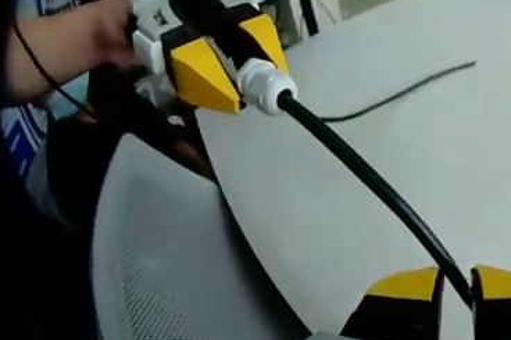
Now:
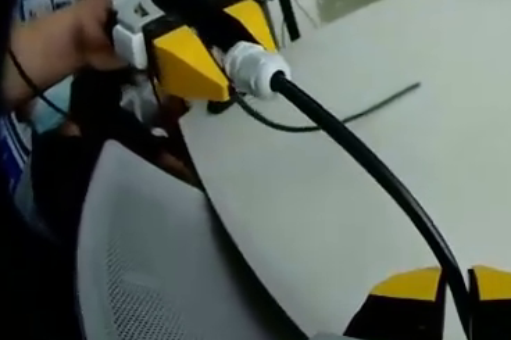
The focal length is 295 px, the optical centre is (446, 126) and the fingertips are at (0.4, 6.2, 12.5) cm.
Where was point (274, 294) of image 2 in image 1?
[278, 286]
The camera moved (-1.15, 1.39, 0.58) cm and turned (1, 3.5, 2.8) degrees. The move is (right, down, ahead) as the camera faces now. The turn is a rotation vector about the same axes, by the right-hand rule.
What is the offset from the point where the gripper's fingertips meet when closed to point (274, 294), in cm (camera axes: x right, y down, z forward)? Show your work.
Same point in image 1: (278, 286)
Lens distortion: too large to triangulate
Depth ≈ 20.5 cm
Right of the camera ≈ -16.0 cm
Down from the camera ≈ 15.6 cm
Offset = (right, down, depth) − fingertips = (-16.0, 15.6, 20.5) − (0.4, 6.2, 12.5) = (-16.4, 9.4, 8.0) cm
Between the fingers? no
